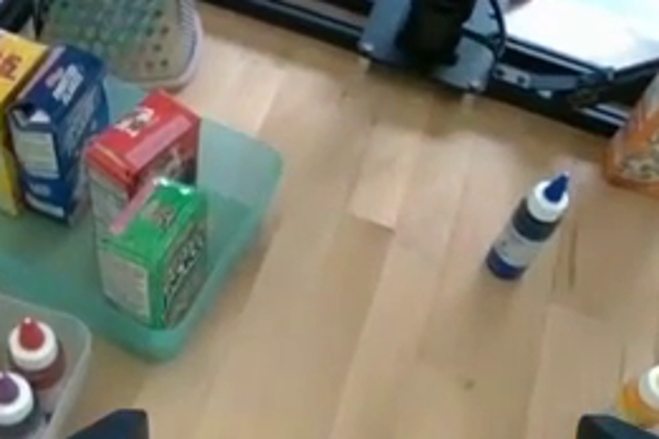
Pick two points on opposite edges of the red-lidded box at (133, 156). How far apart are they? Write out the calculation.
Physical size ≈ 8.4 cm
Opposite edges: (89, 179), (199, 124)
Size in pixels = √((199 − 89)² + (179 − 124)²) = 123 px
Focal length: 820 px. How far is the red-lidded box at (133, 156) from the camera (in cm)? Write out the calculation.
Depth = focal length × physical size / size in pixels = 820 × 8.4 / 123 = 56.0 cm
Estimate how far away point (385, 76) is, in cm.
78.5
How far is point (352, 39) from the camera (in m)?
0.788
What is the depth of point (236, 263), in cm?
65.4
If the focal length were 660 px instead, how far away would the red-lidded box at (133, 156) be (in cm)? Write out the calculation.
Depth = focal length × physical size / size in pixels = 660 × 8.4 / 123 = 45.1 cm
